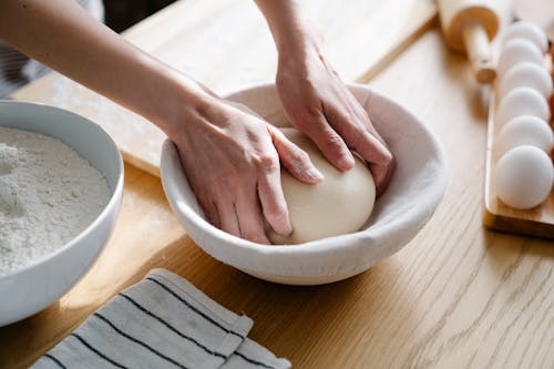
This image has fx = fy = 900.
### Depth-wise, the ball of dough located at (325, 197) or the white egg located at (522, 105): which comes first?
the ball of dough

